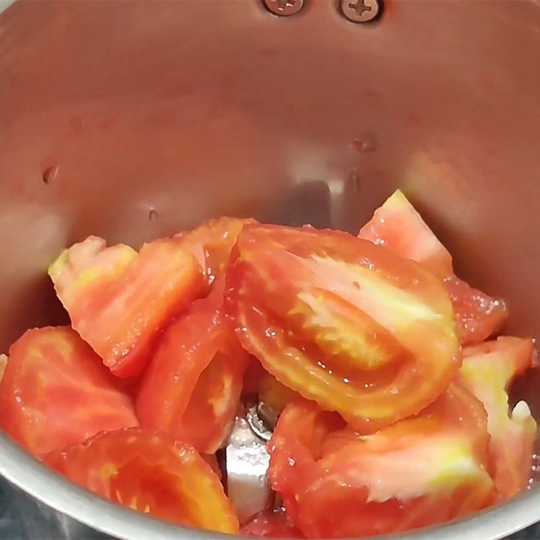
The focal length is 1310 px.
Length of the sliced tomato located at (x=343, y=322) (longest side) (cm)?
about 5 cm
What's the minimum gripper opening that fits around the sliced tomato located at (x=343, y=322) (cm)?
about 4 cm
